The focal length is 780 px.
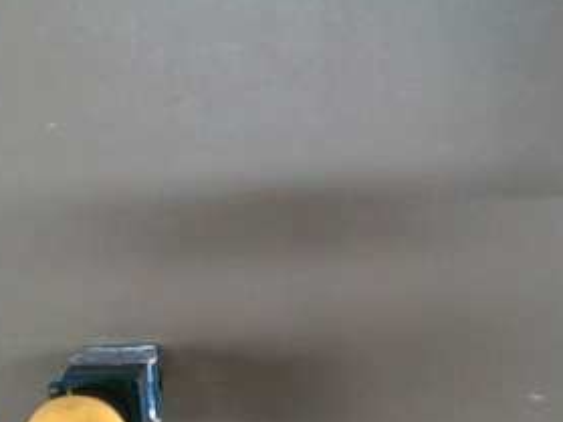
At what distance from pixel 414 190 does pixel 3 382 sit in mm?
199

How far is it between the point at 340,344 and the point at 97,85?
0.15 m

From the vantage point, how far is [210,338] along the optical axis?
1.112 feet

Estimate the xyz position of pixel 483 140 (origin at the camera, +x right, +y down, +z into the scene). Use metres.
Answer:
(0.083, -0.029, 0.328)

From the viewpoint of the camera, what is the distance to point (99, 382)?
0.30 meters

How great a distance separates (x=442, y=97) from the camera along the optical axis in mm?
325

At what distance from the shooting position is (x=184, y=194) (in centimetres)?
33.1

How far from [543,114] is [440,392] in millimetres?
125

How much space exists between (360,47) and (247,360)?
14.1 cm

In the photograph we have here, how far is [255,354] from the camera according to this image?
34.0cm

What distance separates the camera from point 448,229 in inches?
13.09

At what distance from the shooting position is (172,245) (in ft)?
1.10

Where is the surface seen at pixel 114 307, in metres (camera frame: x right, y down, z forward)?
(-0.073, 0.042, 0.338)

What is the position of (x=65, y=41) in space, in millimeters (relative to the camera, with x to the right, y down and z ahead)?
(-91, -71, 323)

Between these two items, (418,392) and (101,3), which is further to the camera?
(418,392)

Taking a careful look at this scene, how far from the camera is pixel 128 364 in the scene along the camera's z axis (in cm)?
31.4

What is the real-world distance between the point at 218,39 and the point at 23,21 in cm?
8.3

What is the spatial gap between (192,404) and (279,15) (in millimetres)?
172

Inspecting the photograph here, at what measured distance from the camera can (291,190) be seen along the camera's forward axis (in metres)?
0.33
